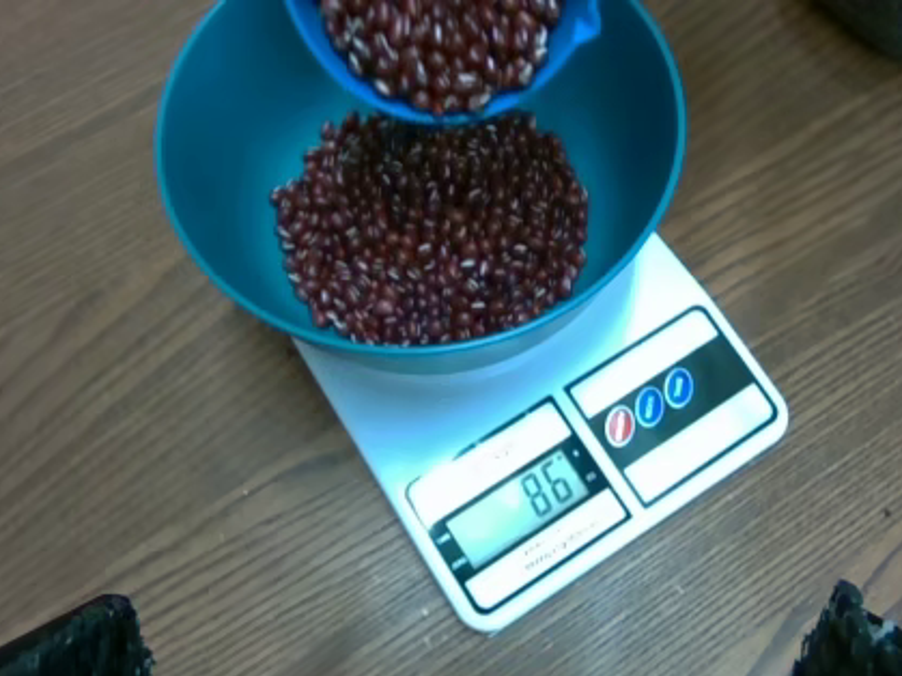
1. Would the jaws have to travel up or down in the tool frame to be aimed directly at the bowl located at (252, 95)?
up
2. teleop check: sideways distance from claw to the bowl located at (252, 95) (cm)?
left: 8.7
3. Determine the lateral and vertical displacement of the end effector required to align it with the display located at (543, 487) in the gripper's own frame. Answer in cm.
right: 2.2, down: 7.8
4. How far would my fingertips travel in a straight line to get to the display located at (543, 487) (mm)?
172
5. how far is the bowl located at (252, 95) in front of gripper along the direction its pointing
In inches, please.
8.3
